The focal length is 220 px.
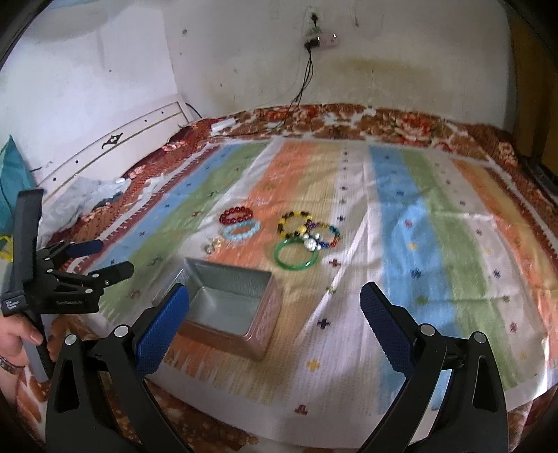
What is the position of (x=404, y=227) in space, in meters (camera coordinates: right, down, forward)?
(0.246, -0.003, 0.366)

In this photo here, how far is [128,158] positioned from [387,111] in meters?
1.34

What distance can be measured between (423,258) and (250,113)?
1157 millimetres

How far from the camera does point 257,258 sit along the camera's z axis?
0.37 meters

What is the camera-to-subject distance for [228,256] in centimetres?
37.7

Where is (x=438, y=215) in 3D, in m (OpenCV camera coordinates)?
(0.352, -0.028, 0.376)

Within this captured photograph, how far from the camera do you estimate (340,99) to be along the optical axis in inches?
36.96

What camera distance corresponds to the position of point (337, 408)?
6.26 inches

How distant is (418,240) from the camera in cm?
33.8

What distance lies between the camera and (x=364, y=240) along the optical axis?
1.178ft

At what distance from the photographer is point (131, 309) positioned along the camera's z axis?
292mm

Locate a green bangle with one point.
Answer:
[295, 256]

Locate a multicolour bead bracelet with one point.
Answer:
[326,235]

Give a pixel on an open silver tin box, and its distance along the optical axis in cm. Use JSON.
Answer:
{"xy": [228, 307], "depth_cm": 29.2}

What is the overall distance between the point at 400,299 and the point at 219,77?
139.3cm

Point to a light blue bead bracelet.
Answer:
[242,230]

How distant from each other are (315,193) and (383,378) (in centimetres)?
40.6

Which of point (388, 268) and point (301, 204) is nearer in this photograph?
point (388, 268)

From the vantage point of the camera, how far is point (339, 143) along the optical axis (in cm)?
73.8

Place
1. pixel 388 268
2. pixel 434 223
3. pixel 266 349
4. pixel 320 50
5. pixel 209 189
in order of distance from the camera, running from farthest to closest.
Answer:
pixel 320 50, pixel 209 189, pixel 434 223, pixel 388 268, pixel 266 349

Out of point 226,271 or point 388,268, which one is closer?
point 226,271
